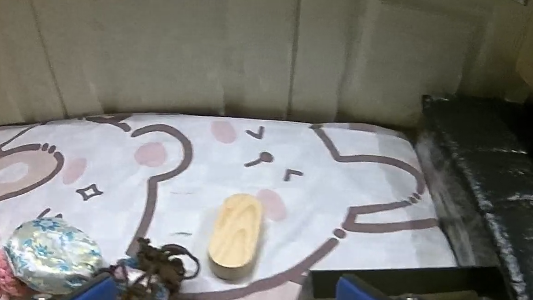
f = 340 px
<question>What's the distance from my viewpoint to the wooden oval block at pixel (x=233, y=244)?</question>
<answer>12.5 inches</answer>
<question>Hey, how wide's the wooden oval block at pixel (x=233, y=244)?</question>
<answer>1.7 inches</answer>
